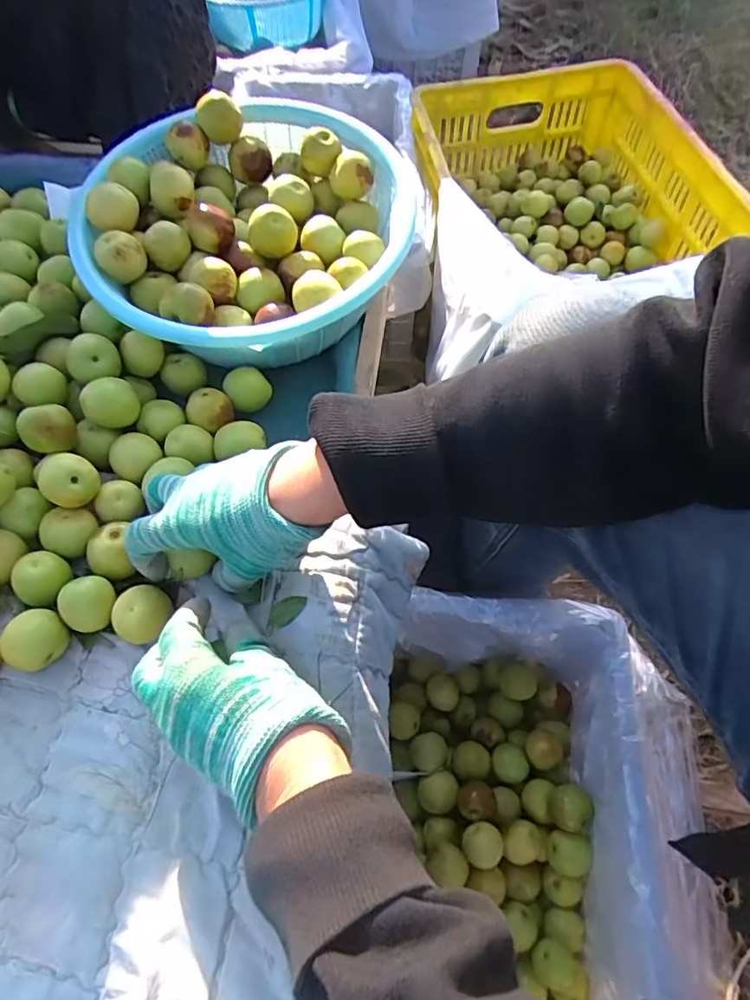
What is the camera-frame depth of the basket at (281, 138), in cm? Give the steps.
Opposite edges: (66, 232), (415, 232)
Physical span across the line of sight: about 29.2 cm
Span in the image = 415 - 66 = 349 px
Focal length: about 560 px
Depth = focal length * physical span / span in the image = 560 * 29.2 / 349 = 46.9 cm
